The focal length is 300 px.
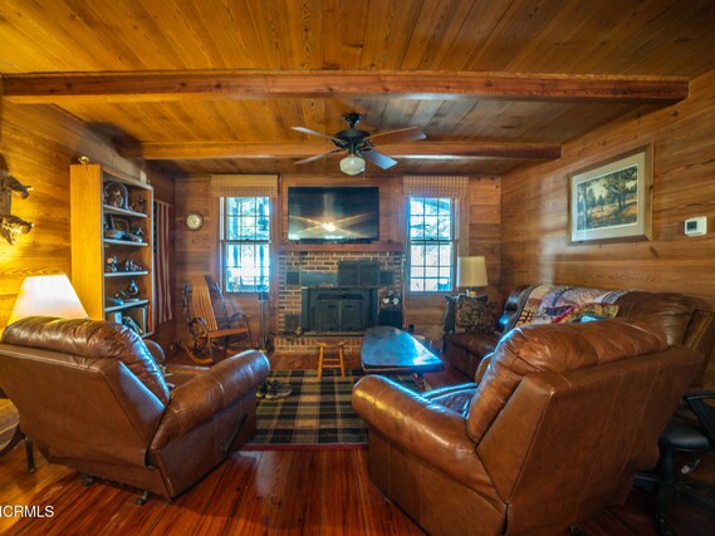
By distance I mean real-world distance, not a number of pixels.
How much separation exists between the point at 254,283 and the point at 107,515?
3.23 m

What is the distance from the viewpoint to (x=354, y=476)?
1.73m

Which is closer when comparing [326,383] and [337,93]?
[337,93]

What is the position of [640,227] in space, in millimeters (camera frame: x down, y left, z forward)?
(-332, -2322, 2616)

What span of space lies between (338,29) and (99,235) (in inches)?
99.3

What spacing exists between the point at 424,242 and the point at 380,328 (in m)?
1.77

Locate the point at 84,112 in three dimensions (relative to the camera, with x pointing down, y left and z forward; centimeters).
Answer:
(-135, 237, 249)

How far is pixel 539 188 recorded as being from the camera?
3837 mm

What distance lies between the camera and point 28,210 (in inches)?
85.2

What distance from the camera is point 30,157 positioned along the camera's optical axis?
2180 mm

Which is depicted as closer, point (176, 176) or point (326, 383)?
point (326, 383)

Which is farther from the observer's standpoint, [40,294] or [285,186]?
[285,186]

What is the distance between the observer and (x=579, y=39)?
1.81 meters

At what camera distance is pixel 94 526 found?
134 cm

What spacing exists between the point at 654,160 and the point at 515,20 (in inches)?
71.2

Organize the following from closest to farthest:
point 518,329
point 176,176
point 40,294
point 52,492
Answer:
1. point 518,329
2. point 52,492
3. point 40,294
4. point 176,176

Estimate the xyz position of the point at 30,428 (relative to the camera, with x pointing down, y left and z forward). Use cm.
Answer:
(85, 173, 150)

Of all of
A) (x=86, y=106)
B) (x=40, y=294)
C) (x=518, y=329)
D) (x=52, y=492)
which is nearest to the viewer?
(x=518, y=329)

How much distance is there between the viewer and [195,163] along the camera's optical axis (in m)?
3.83

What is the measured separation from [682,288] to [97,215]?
4.69 metres

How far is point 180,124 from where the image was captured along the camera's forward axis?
2776mm

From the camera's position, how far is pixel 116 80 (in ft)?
6.47

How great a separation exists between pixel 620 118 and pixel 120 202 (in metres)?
4.72
